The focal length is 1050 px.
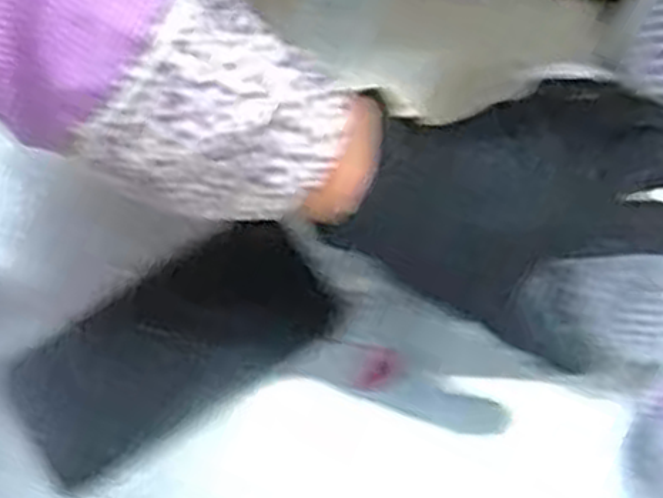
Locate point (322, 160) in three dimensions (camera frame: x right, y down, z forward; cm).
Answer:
(-0.4, -3.5, 41.6)

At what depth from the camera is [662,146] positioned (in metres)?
0.460

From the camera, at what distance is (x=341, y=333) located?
1.754 ft

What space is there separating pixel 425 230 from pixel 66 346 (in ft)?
0.649

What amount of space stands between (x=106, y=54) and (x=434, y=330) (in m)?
0.236

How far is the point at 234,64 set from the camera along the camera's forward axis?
0.398 metres

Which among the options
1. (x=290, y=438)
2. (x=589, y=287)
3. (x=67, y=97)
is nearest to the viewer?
(x=67, y=97)

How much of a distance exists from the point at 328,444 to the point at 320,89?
0.647 feet

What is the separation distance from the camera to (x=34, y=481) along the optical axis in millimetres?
499

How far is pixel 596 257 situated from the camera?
44.4 cm

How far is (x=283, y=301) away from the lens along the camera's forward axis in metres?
0.536

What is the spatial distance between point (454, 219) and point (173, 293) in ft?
0.530

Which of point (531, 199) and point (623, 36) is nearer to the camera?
point (531, 199)

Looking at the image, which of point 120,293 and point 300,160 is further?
point 120,293

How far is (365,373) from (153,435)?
0.111m

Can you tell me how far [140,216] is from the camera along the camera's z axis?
54.6 cm

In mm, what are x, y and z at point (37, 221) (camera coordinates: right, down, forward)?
(-155, -14, 543)

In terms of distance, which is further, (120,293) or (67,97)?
(120,293)

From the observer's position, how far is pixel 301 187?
41.8 cm

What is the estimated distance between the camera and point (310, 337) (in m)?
0.531

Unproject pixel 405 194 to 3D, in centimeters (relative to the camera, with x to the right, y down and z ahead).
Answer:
(3.1, -2.3, 45.3)

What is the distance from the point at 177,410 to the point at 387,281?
0.125 m

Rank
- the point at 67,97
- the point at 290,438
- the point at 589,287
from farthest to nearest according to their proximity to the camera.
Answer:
1. the point at 290,438
2. the point at 589,287
3. the point at 67,97
